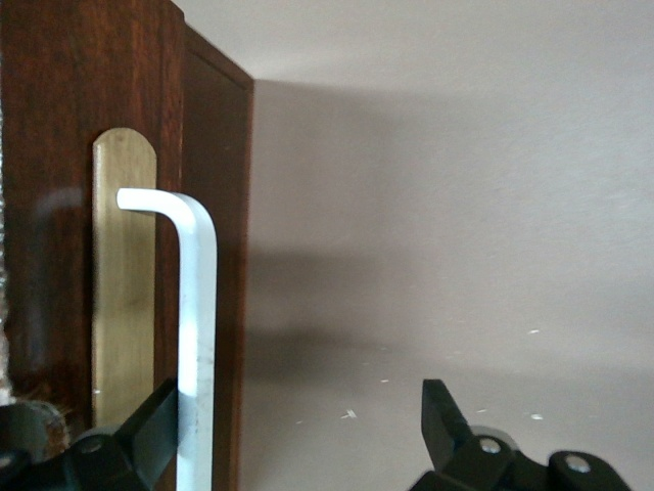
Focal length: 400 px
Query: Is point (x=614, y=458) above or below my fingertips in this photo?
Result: Below
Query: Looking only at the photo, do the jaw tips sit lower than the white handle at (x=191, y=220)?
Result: Yes
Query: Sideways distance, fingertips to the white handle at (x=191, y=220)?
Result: Left by 0.036 metres
